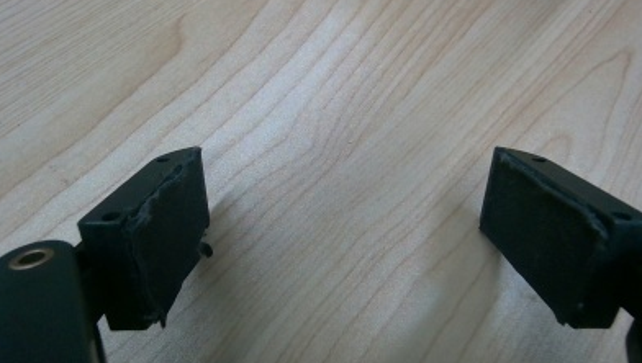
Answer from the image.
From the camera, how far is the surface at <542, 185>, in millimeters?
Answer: Close to 67 millimeters.
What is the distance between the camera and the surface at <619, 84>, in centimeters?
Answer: Maybe 12.3 centimeters.
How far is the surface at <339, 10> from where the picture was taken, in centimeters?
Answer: 13.6 centimeters or so.
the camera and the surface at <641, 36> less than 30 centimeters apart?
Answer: yes
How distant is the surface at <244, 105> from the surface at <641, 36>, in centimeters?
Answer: Approximately 14.8 centimeters.
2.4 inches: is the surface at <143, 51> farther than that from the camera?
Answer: yes
